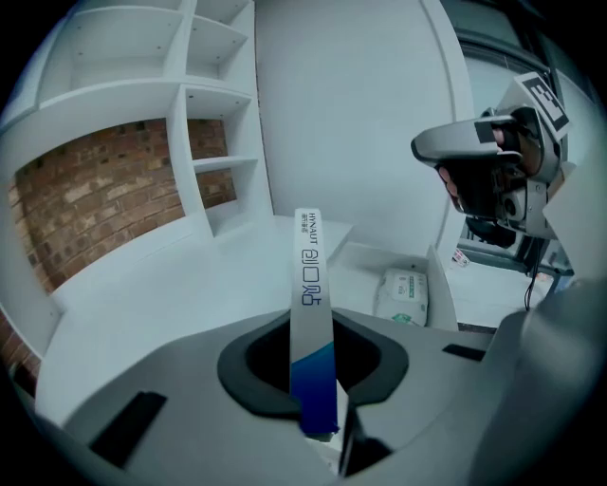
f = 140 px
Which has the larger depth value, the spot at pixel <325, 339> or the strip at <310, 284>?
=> the strip at <310, 284>
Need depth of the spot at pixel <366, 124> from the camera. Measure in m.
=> About 0.533 m from the camera.
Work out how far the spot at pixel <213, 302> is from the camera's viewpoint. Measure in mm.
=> About 213 mm.
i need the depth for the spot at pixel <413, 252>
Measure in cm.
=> Somewhere near 67.2 cm.
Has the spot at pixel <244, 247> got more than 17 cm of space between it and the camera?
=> yep
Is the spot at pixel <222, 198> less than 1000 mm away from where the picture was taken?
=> yep
